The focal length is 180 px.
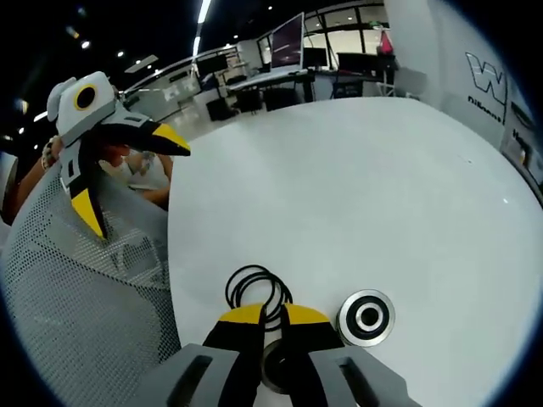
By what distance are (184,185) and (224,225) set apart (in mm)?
137

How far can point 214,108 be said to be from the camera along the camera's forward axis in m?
2.787

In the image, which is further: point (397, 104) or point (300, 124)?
point (397, 104)

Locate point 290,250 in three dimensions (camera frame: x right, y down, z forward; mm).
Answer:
(15, 32, 161)

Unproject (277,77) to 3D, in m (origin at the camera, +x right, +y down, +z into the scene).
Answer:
(0.010, -0.439, 0.450)

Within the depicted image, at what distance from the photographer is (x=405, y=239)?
5.63 inches

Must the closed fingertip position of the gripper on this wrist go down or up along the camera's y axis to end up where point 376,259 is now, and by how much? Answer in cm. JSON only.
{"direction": "up", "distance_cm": 2.3}

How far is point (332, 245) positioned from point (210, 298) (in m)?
0.120

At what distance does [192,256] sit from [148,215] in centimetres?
10.9

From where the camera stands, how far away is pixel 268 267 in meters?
0.153

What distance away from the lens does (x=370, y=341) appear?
0.268ft

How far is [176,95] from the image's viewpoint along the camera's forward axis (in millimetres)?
3402

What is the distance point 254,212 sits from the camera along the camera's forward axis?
20.1 cm

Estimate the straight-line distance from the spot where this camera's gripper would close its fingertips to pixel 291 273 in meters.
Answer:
0.026

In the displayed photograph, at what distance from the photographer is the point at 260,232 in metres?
0.180

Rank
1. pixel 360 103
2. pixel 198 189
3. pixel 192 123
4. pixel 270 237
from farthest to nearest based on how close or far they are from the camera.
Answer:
1. pixel 192 123
2. pixel 360 103
3. pixel 198 189
4. pixel 270 237

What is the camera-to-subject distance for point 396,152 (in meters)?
0.246

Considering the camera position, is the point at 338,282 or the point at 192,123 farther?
the point at 192,123

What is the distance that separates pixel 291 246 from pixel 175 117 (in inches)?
213.04

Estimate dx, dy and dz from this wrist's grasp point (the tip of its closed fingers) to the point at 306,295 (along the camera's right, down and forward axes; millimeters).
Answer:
(22, 2, 5)

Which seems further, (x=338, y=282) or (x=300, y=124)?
(x=300, y=124)

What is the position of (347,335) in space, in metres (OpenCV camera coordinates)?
(0.047, 0.077, 0.089)

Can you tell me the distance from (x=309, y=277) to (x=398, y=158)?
0.808 ft

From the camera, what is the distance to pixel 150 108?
3.285m

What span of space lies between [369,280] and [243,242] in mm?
122

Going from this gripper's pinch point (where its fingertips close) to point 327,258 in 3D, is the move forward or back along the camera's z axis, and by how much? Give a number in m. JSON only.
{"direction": "forward", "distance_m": 0.024}

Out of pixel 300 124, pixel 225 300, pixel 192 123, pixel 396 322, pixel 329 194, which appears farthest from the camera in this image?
pixel 192 123
